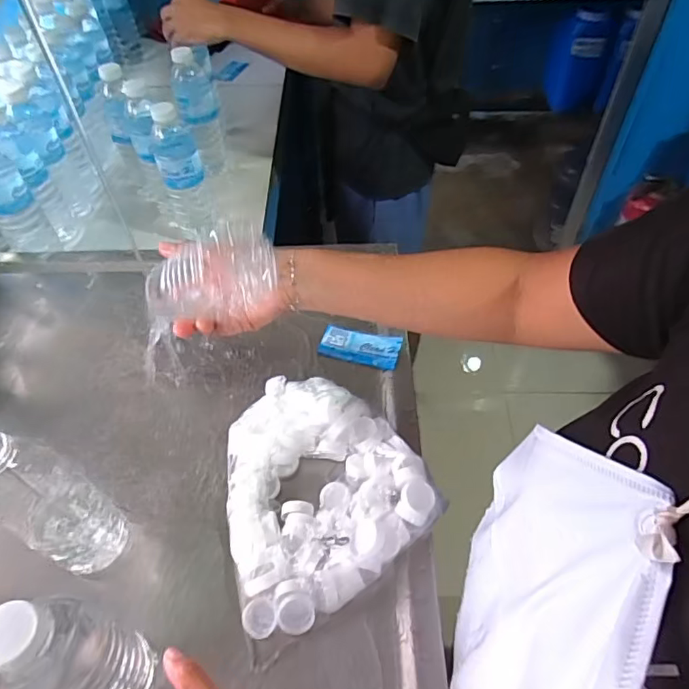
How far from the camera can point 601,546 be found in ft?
0.81

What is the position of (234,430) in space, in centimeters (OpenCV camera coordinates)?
(-11.8, 9.2, 56.5)

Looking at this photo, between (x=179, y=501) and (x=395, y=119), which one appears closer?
(x=179, y=501)

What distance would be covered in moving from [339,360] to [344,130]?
53.7 cm

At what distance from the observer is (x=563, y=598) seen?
0.858ft

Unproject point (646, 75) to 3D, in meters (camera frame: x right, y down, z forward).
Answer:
(0.828, -0.737, 1.402)

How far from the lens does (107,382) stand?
62.7 centimetres

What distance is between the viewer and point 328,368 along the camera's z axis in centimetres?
63.8

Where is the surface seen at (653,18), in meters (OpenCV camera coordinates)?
(0.779, -0.821, 1.291)

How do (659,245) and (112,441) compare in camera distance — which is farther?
(112,441)

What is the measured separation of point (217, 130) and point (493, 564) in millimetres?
818

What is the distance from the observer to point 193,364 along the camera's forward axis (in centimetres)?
63.3

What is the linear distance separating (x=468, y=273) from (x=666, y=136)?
1.50 meters

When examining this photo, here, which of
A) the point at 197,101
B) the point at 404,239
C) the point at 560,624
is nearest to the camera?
the point at 560,624

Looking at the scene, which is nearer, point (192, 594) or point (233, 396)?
point (192, 594)

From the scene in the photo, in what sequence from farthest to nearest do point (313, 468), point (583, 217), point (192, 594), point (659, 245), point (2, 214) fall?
point (583, 217)
point (2, 214)
point (313, 468)
point (192, 594)
point (659, 245)

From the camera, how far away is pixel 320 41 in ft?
2.46

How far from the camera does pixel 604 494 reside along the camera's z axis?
0.26 meters

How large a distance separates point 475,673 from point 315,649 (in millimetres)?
152

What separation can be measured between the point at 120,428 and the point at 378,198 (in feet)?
2.19

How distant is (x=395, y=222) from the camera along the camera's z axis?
106.3cm

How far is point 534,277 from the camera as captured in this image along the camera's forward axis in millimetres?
415

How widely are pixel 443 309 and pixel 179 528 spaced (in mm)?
333
